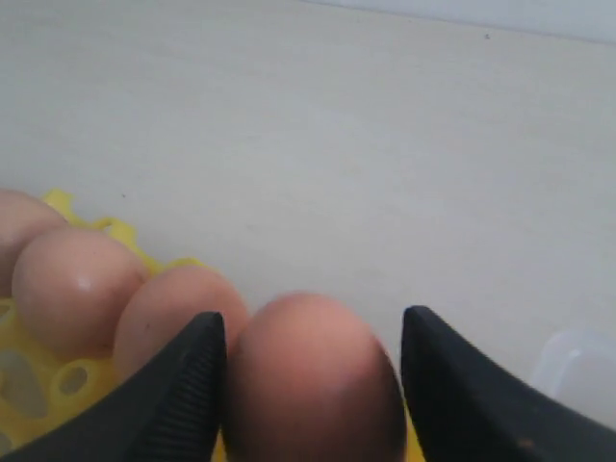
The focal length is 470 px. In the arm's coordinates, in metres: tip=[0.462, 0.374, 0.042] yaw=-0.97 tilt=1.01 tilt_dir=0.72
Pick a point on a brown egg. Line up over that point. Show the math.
Brown egg: at (313, 390)
Going straight down, the gripper lands at: (312, 345)
Error right in the image: about 0.003 m
Error up in the image: about -0.017 m
Image right, in the arm's axes = (cos(yaw), sin(yaw)) = (cos(-0.97), sin(-0.97)) = (0.565, -0.825)
Image up, in the arm's axes = (-sin(yaw), cos(yaw)) = (0.825, 0.565)
Move = error right * image right + error up * image up = 0.003 * (0.565, -0.825) + (-0.017) * (0.825, 0.565) = (-0.012, -0.012) m
New position = tip + move = (0.462, 0.374) + (-0.012, -0.012) = (0.450, 0.362) m
Length of the move = sqrt((-0.012)^2 + (-0.012)^2) = 0.017 m
Already lined up (within 0.02 m)? 0.017 < 0.02, so yes
